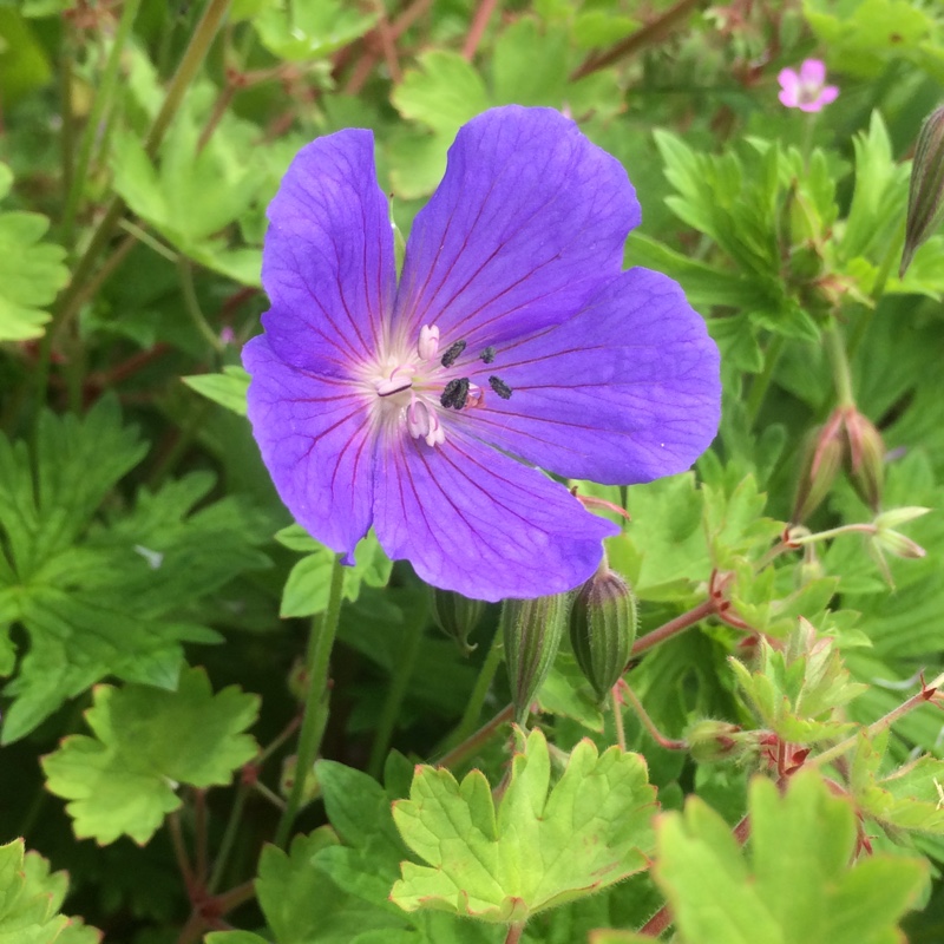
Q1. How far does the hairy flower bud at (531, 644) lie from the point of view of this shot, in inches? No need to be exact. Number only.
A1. 6

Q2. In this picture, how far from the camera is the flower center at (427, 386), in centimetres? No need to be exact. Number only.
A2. 17

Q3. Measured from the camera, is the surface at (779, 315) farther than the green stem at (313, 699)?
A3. Yes.

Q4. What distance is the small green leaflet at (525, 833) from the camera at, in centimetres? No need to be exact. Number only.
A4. 15

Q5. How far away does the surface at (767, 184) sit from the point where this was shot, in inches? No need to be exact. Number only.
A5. 8

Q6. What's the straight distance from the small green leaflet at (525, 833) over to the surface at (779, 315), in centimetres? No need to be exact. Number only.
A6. 8

